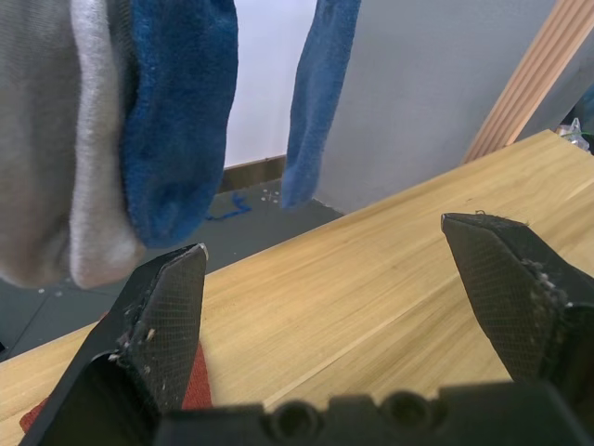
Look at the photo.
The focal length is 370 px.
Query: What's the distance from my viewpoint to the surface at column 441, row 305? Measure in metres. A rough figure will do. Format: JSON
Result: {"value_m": 0.28}
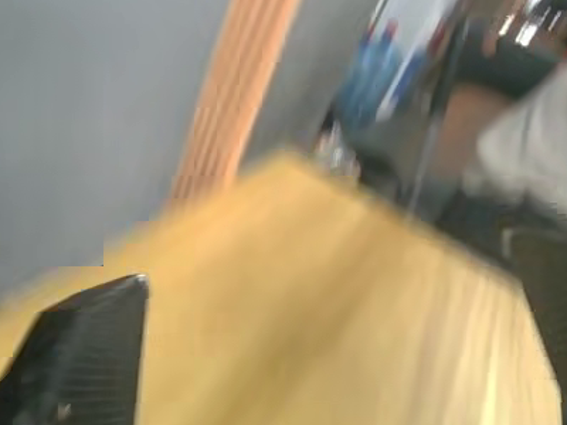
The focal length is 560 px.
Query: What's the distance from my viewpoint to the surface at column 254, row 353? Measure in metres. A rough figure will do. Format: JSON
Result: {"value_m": 0.27}
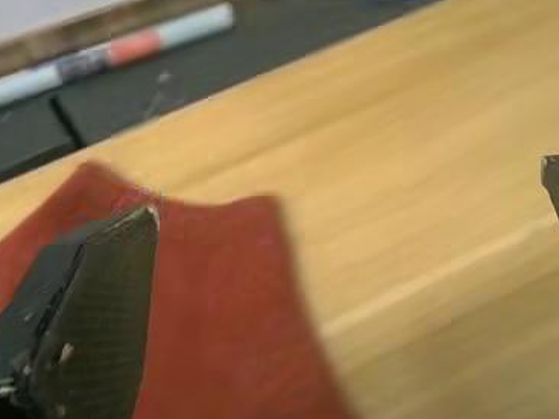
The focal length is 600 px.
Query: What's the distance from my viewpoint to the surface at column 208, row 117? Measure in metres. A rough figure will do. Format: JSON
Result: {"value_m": 0.22}
